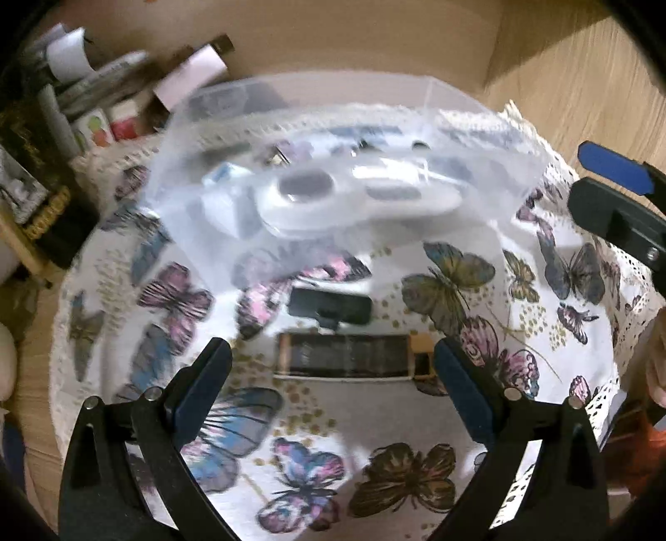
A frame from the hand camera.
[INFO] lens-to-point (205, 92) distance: 15.3 centimeters.
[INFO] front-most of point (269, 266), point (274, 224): Point (274, 224).
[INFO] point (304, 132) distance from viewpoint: 24.3 centimeters.
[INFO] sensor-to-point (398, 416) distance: 10.5 centimeters.
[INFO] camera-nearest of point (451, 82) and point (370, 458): Point (370, 458).
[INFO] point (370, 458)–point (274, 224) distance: 11.5 centimeters.
